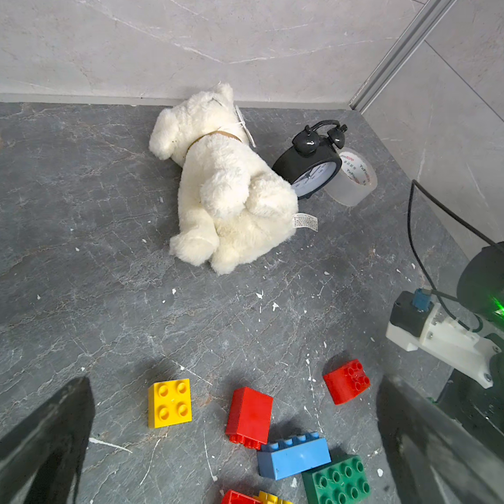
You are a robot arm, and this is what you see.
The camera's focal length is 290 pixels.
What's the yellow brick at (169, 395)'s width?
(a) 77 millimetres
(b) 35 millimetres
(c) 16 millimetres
b
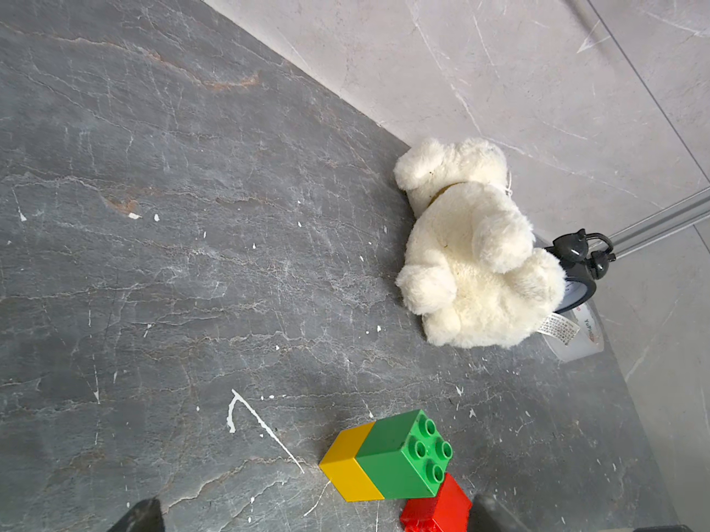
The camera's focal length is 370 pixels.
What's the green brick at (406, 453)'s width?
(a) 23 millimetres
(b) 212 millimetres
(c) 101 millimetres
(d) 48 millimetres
d
